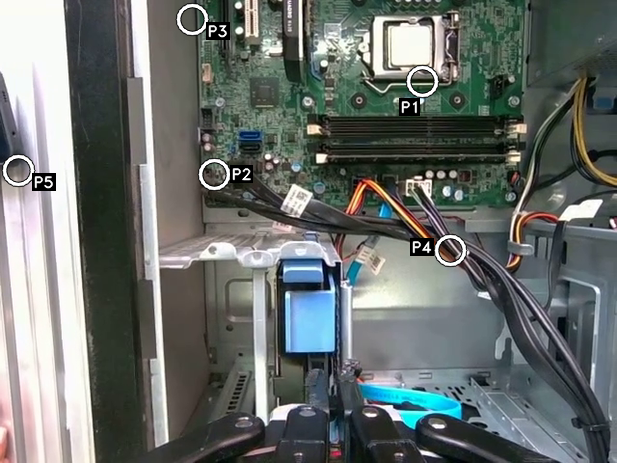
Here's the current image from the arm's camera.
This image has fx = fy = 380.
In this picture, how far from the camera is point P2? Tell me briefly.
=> 29.1 centimetres.
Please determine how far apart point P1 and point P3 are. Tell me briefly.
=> Somewhere around 17.8 centimetres.
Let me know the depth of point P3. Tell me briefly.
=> 28.1 centimetres.
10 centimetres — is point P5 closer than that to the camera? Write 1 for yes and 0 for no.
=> 0
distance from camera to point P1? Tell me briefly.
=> About 28.7 centimetres from the camera.
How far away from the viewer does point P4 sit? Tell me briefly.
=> Roughly 24.5 centimetres.
